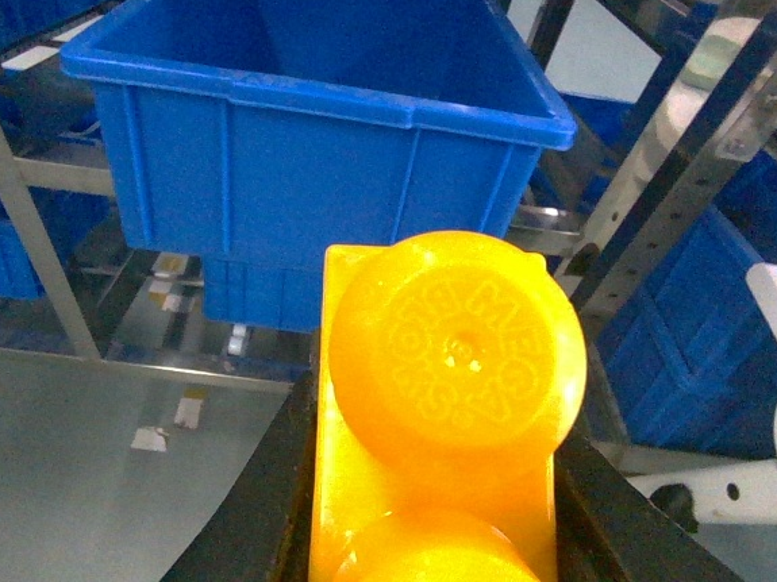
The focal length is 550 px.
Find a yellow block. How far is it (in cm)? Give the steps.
Location: (452, 376)
Edge pixels: (319, 403), (574, 416)
Span in pixels = √((574 − 319)² + (416 − 403)²) = 255 px
Real span ≈ 3.1 cm
Depth = focal length × real span / span in pixels = 550 × 3.1 / 255 = 6.7 cm
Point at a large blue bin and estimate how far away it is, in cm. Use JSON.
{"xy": [302, 101], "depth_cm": 35.3}
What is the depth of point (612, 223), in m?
0.61
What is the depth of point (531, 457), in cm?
6.4
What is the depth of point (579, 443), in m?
0.07
